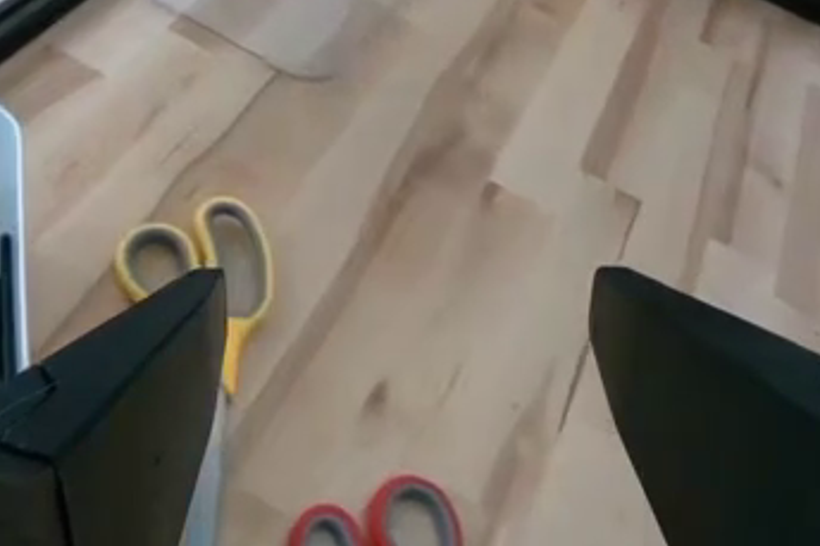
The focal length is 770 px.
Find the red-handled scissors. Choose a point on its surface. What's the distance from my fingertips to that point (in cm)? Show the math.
Where the fingertips would meet: pixel (416, 298), depth ≈ 11.0 cm
Red-handled scissors: pixel (368, 544), depth ≈ 31.8 cm
Ahead = object depth − fingertip depth = 31.8 − 11.0 = 20.8 cm
Right of the fingertips ≈ 0.0 cm
Down from the fingertips ≈ 13.9 cm
Distance = √(ahead² + right² + down²) = √(20.8² + 0.0² + 13.9²) = 25.0 cm
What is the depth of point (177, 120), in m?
0.442
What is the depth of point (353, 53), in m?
0.502
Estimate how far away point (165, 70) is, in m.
0.464
